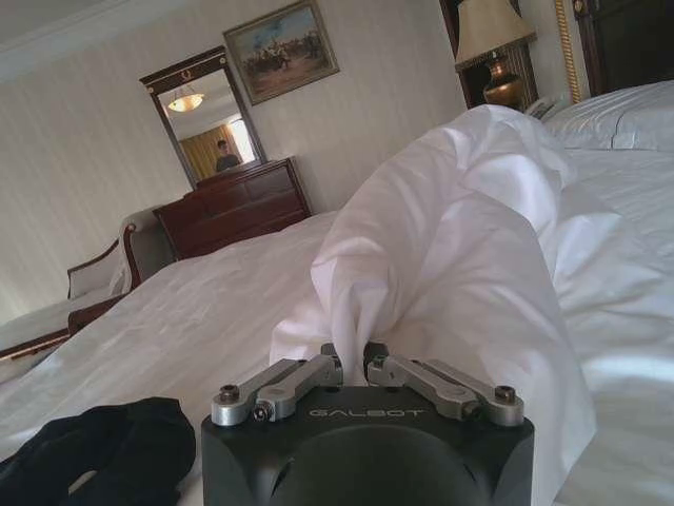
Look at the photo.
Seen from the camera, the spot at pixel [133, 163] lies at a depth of 3.58 meters.
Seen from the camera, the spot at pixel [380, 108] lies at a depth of 3.53 meters.
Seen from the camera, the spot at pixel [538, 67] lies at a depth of 2.30 meters.
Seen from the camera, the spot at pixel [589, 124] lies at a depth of 1.36 meters.
